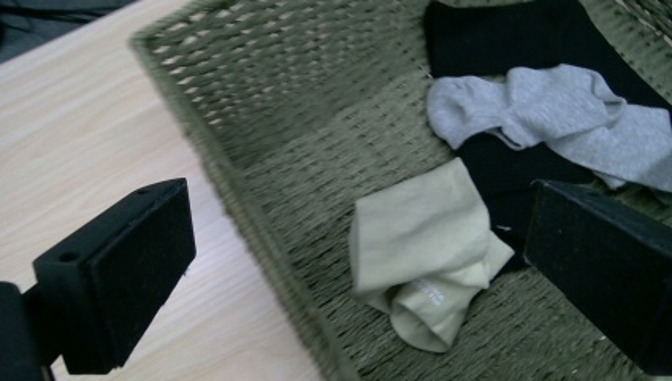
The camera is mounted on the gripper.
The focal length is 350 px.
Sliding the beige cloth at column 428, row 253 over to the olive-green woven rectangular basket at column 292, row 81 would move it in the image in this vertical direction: up.
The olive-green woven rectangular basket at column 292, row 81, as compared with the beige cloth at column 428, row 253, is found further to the left in the image.
